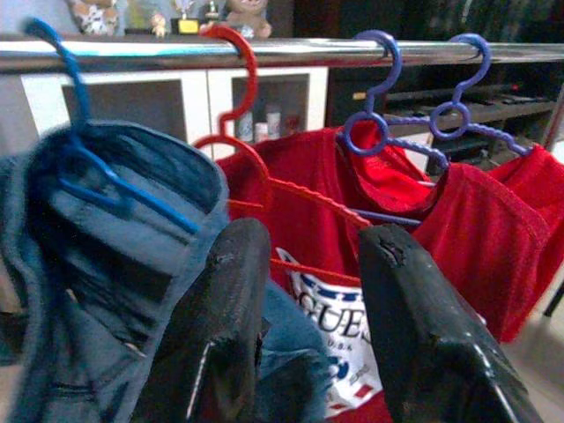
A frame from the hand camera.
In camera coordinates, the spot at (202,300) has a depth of seven centimetres.
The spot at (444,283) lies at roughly seven centimetres from the camera.
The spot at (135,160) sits twenty-two centimetres from the camera.
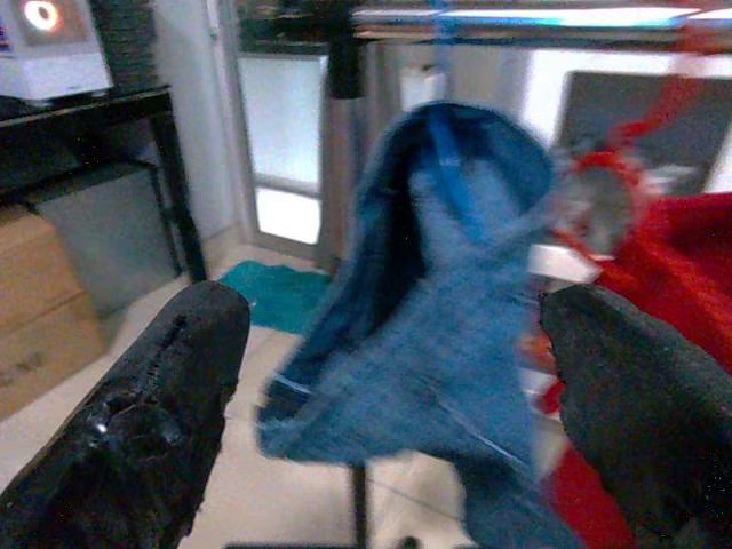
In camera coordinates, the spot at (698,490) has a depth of six centimetres.
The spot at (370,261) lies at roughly thirty-four centimetres from the camera.
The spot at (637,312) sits eight centimetres from the camera.
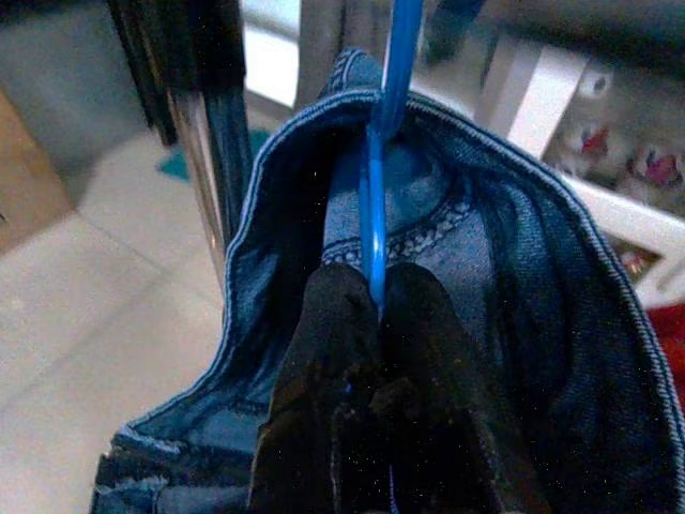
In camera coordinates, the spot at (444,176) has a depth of eleven centimetres.
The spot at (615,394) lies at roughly eight centimetres from the camera.
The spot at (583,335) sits nine centimetres from the camera.
